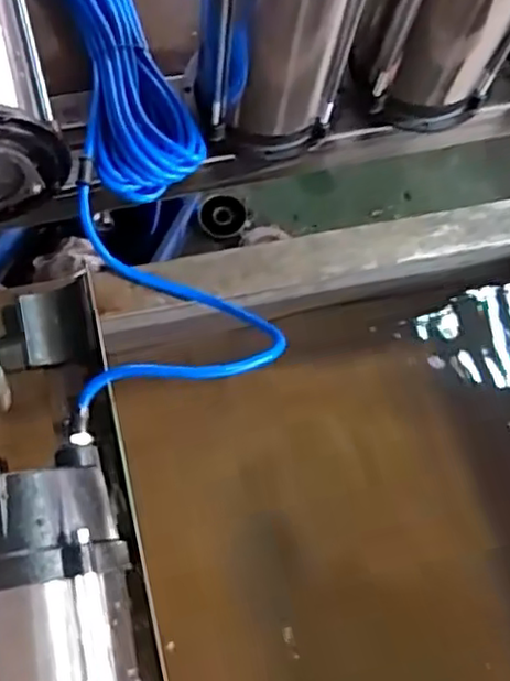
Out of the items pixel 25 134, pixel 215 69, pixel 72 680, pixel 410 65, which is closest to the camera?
pixel 72 680

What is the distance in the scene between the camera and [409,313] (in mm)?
725

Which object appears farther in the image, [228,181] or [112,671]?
[228,181]

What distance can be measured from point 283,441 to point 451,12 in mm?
423

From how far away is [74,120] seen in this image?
24.91 inches

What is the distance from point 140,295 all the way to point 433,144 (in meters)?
0.331

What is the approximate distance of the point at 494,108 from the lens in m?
0.681

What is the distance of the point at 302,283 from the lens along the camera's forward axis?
0.608m

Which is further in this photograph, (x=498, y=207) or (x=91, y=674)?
(x=498, y=207)

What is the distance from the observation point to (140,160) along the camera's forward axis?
1.922 ft

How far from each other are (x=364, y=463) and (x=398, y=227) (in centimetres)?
24.3

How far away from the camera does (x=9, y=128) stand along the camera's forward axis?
0.480 m

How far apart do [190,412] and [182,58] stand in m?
0.348

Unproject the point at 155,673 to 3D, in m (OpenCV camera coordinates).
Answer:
(-0.069, 0.227, 0.509)

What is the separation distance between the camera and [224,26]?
523mm

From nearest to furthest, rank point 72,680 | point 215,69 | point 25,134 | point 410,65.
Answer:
point 72,680 → point 25,134 → point 215,69 → point 410,65

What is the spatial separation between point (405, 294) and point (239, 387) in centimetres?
19.0

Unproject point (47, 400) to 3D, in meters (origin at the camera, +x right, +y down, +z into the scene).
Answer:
(-0.203, 0.058, 0.701)

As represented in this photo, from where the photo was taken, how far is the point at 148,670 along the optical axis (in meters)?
0.507

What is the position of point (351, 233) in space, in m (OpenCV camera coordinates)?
(0.081, -0.092, 0.626)

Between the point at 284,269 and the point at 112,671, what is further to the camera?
the point at 284,269

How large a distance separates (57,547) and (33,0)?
0.519m

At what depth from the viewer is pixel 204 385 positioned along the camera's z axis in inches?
29.72
